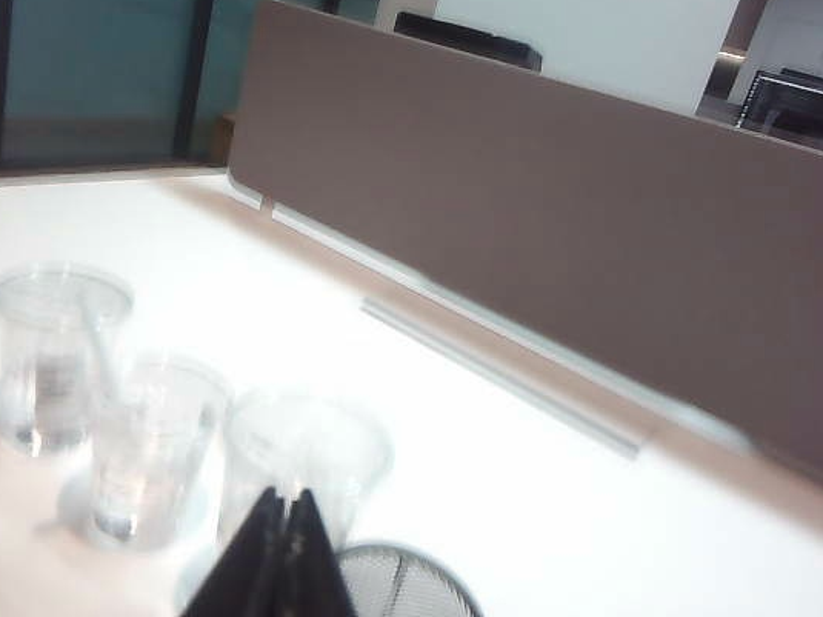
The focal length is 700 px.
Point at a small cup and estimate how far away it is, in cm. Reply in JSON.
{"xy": [156, 425], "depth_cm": 43.3}
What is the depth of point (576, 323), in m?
0.90
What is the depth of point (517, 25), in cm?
223.5
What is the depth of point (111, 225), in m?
0.99
